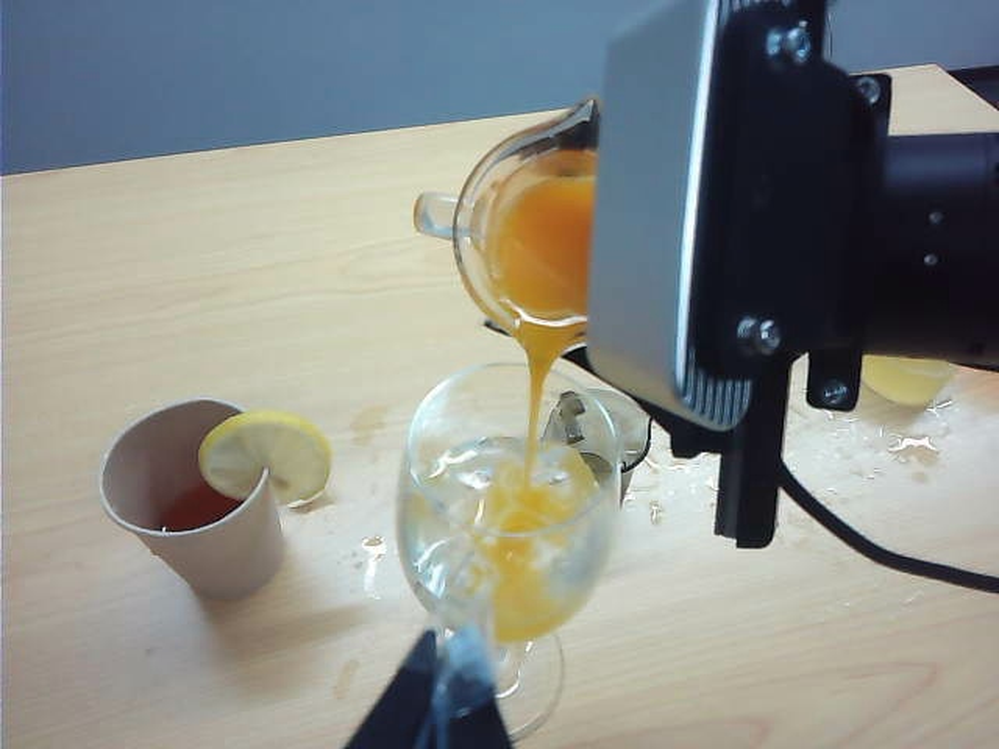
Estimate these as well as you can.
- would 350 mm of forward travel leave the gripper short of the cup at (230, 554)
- No
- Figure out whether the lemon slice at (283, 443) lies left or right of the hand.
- Left
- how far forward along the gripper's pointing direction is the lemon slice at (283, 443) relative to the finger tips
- 20.5 cm
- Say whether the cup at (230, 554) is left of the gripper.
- Yes
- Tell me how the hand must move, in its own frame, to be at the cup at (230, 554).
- 12.7 cm left; 15.9 cm down; 18.9 cm forward
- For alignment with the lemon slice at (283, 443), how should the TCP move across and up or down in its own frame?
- 9.8 cm left; 10.6 cm down
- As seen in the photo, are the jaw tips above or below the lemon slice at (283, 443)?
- Below
